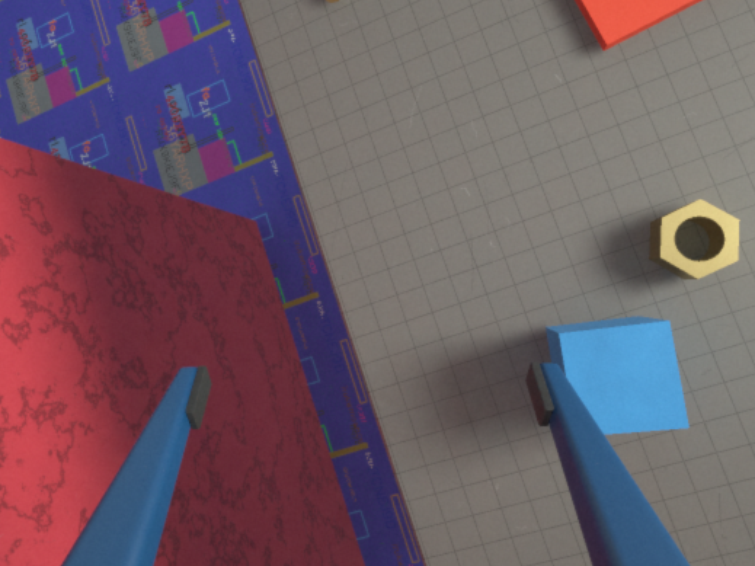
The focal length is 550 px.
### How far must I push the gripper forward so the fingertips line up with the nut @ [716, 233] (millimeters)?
Roughly 113 mm

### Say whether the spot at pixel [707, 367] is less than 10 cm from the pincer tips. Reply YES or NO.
NO

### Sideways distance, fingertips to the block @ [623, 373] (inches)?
Right 4.3 in

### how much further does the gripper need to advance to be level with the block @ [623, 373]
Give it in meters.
Roughly 0.055 m

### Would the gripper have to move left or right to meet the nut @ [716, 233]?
Right

